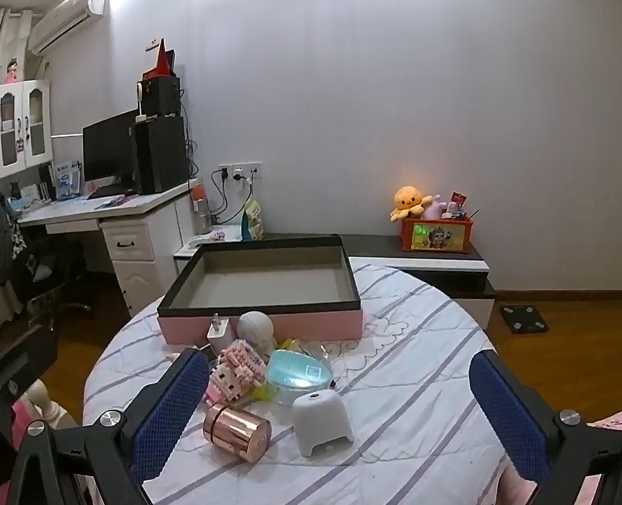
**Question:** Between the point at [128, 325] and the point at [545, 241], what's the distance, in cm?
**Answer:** 194.9 cm

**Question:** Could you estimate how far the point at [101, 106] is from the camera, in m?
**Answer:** 1.565 m

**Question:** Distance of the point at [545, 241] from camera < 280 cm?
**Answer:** yes

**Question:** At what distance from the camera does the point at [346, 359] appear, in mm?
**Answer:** 369 mm

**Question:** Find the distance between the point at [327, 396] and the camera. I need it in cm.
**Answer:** 25.7 cm

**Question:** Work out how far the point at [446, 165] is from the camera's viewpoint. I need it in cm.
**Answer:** 141.7 cm

